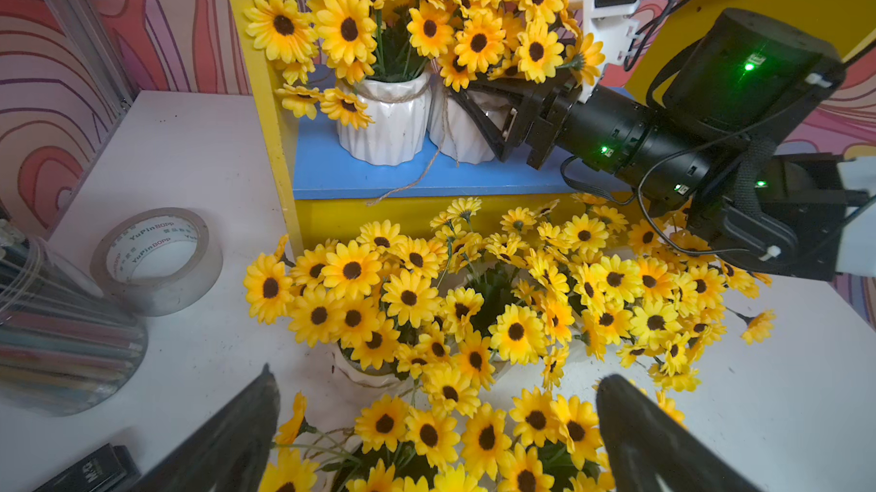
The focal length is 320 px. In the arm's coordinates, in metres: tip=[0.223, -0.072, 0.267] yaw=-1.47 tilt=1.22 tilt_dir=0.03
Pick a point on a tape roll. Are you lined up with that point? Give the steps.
Tape roll: at (158, 259)
Where the gripper would land if it went straight down: (389, 460)
Error right in the image: about -0.266 m
Error up in the image: about 0.180 m
Image right, in the arm's axes = (cos(yaw), sin(yaw)) = (cos(-1.47), sin(-1.47)) = (0.101, -0.995)
Image up, in the arm's axes = (-sin(yaw), cos(yaw)) = (0.995, 0.101)
Move = error right * image right + error up * image up = -0.266 * (0.101, -0.995) + 0.180 * (0.995, 0.101) = (0.152, 0.283) m
Target = tip + move = (0.223, -0.072) + (0.152, 0.283) = (0.375, 0.211) m
Length of the move = sqrt(0.152^2 + 0.283^2) = 0.321 m
Lined up (within 0.02 m)? 0.321 >= 0.02, so no
